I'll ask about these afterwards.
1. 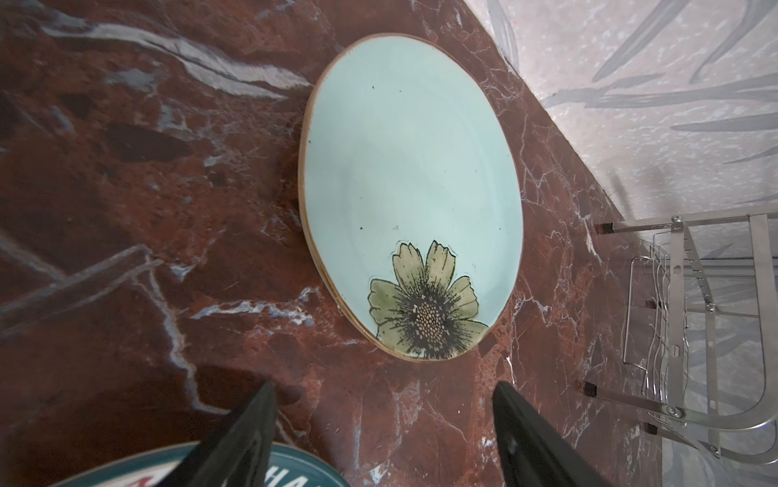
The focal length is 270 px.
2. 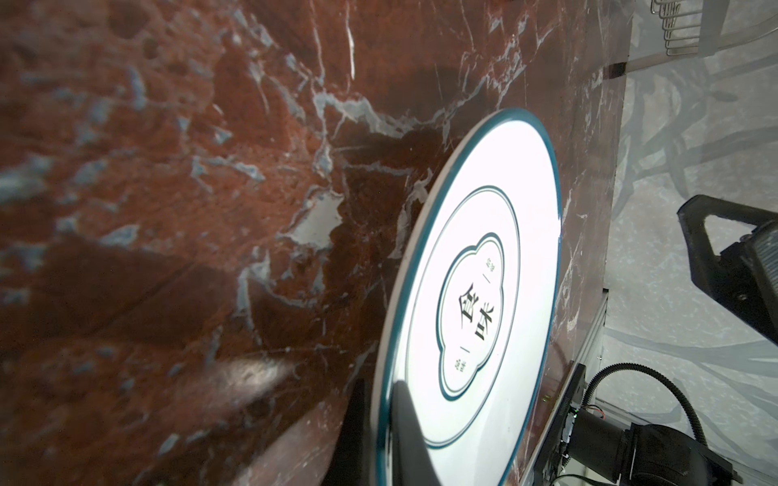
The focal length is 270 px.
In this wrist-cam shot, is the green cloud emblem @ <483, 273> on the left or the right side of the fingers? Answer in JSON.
{"answer": "right"}
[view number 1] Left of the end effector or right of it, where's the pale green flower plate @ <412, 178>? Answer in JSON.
{"answer": "right"}
